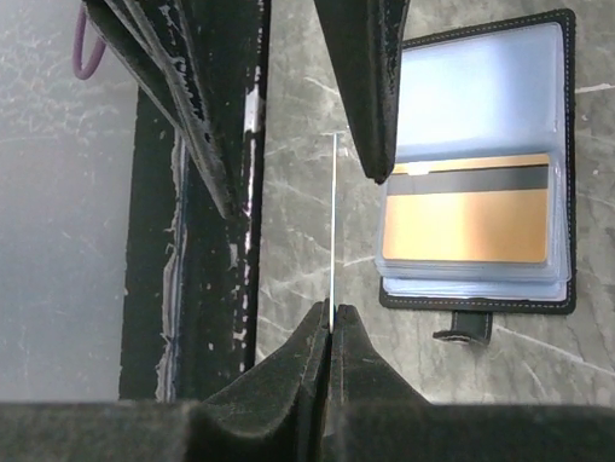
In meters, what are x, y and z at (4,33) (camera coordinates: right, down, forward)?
(-0.306, -0.200, 0.565)

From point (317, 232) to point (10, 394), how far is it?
334mm

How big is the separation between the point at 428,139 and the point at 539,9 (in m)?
0.092

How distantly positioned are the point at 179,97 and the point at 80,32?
423mm

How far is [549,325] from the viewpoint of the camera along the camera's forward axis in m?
0.250

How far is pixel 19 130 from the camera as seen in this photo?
525mm

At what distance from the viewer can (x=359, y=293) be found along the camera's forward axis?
0.309m

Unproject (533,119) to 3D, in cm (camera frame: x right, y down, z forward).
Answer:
(11.3, -5.6, 25.5)

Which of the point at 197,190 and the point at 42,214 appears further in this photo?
the point at 42,214

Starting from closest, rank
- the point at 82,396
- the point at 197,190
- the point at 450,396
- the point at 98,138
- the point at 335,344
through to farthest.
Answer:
the point at 335,344, the point at 450,396, the point at 197,190, the point at 82,396, the point at 98,138

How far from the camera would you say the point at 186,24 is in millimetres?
126

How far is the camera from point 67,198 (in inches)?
18.44

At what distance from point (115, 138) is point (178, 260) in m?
0.129

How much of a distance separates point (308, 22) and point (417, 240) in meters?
0.177

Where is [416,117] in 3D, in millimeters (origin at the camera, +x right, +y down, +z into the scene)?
(61, -62, 289)

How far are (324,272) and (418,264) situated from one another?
0.231ft

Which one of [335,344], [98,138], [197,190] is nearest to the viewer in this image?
[335,344]

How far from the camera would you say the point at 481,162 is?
266 mm

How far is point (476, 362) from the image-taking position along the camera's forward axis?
0.266m

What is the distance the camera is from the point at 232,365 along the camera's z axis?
352mm

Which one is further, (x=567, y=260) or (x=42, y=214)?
(x=42, y=214)

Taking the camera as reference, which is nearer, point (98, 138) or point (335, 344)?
point (335, 344)

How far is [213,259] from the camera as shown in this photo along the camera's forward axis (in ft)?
1.225
